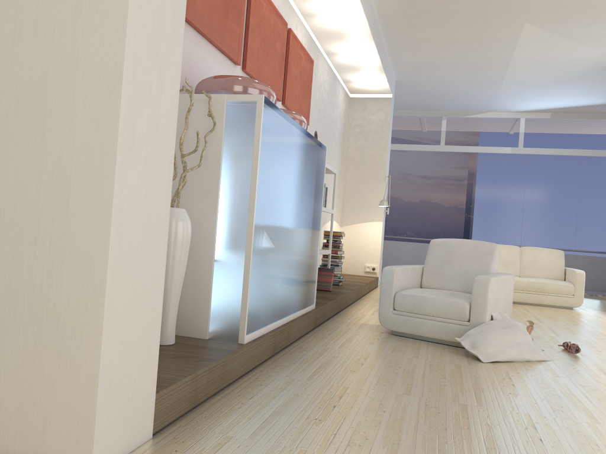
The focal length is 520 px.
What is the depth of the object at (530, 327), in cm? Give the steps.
Opposite edges: (528, 320), (530, 333)
Physical span ≈ 12.8 cm
Apparent span = √((530 − 528)² + (333 − 320)²) = 13 px
Distance from the camera = focal length × physical span ÷ apparent span = 520 × 12.8 ÷ 13 = 512.0 cm
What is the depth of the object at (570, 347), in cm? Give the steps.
Opposite edges: (559, 344), (580, 352)
Physical span ≈ 18.5 cm
Apparent span = √((580 − 559)² + (352 − 344)²) = 22 px
Distance from the camera = focal length × physical span ÷ apparent span = 520 × 18.5 ÷ 22 = 437.3 cm
